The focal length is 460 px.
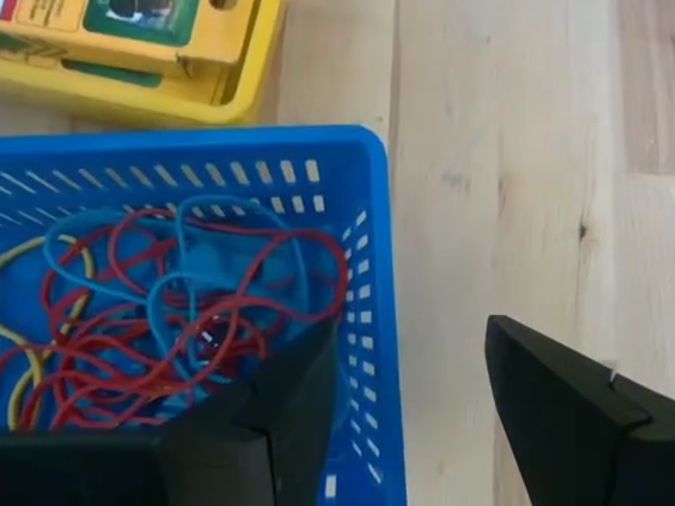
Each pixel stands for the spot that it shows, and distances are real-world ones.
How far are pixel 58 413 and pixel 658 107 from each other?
0.253 metres

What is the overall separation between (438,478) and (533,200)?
0.111m

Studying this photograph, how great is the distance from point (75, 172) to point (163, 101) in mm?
33

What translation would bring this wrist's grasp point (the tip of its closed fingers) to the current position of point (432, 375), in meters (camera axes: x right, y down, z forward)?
(0.016, 0.025, 0.057)

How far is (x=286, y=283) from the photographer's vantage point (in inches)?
6.42

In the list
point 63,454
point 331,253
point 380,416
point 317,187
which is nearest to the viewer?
point 63,454

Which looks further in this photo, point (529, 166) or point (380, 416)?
point (529, 166)

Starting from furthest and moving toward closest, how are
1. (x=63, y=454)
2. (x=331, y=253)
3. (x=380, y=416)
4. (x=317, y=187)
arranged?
(x=331, y=253), (x=317, y=187), (x=380, y=416), (x=63, y=454)

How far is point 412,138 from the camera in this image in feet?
0.586

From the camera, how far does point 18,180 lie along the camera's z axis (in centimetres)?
13.5

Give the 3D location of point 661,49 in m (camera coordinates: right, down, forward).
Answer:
(0.136, -0.086, 0.180)

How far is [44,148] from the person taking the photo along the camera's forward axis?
0.398 feet

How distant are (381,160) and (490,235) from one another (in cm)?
7.4

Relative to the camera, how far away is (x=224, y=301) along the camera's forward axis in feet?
0.498

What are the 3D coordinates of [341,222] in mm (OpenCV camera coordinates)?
(2, -11, 163)

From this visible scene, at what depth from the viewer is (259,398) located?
0.218 feet

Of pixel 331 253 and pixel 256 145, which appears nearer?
pixel 256 145

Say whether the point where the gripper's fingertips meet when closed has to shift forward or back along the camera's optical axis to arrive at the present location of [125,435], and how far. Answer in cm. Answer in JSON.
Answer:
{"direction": "back", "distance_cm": 7.2}

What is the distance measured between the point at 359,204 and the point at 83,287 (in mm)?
104

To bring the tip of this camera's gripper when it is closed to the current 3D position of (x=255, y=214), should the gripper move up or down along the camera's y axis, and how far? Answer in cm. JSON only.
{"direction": "up", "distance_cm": 3.3}

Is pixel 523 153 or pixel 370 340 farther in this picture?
pixel 523 153

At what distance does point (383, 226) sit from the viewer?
116 mm

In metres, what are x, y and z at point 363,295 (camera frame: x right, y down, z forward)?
(0.008, 0.013, 0.136)

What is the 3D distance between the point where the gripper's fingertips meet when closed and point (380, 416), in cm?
2.3

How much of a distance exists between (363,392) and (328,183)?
2.52 inches

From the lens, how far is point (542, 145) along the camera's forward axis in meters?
0.176

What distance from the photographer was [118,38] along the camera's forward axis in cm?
15.1
